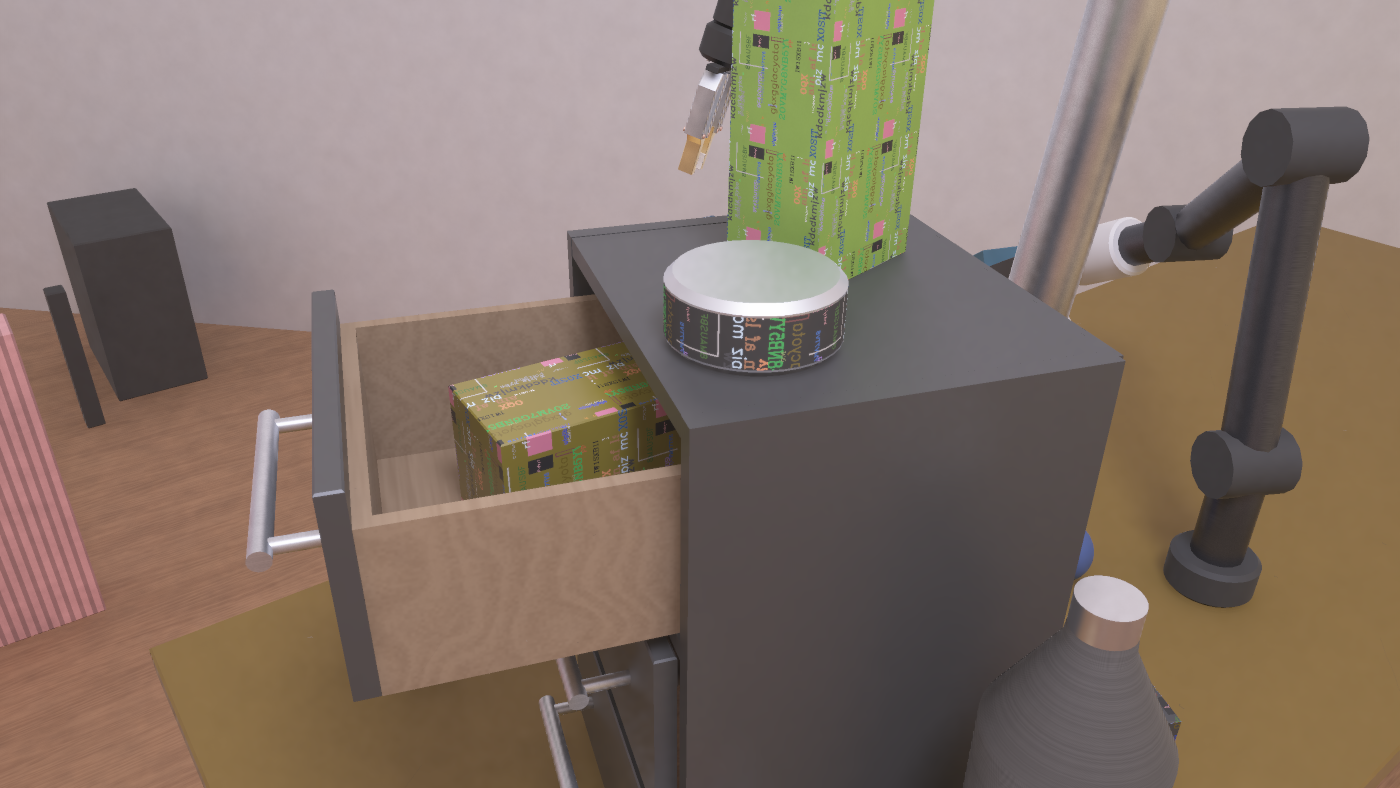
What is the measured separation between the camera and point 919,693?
0.541 meters

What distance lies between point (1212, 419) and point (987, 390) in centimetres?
87.5

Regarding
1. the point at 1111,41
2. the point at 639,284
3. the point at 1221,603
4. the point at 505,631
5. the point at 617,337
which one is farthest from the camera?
the point at 1221,603

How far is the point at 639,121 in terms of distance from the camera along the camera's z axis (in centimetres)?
297.3

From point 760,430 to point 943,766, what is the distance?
266 mm

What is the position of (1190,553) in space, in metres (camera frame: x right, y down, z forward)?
(0.434, 0.141, 0.919)

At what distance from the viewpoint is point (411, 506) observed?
576 millimetres

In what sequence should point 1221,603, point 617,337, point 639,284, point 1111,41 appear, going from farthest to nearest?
point 1221,603 > point 1111,41 > point 617,337 > point 639,284

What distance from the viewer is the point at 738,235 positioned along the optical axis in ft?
1.828

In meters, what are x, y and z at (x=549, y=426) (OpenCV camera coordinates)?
(-0.074, 0.016, 0.508)

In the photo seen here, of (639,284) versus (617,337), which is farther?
(617,337)

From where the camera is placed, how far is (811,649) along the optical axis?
0.500 m

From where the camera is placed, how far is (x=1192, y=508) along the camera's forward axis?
40.98 inches

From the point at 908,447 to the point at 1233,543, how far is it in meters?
0.574

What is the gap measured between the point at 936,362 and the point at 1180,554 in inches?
22.35

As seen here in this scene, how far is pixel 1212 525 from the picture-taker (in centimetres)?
89.3

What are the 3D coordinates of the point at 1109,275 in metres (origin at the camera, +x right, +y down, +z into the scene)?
(0.446, -0.129, 1.132)

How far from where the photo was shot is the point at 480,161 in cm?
310.0

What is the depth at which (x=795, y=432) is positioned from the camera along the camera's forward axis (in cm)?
43.5

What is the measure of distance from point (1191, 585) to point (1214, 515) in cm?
6.7

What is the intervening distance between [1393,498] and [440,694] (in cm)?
95.3

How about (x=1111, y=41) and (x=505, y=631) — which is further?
(x=1111, y=41)
